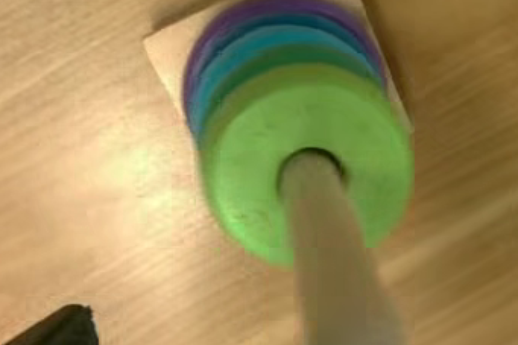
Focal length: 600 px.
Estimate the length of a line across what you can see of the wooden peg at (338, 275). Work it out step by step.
Actual span ≈ 1.4 cm
Opposite edges: (297, 282), (376, 269)
Span in pixels = √((376 - 297)² + (282 - 269)²) = 80 px
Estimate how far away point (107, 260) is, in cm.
27.3
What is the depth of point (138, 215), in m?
0.269
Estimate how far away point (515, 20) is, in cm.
26.3
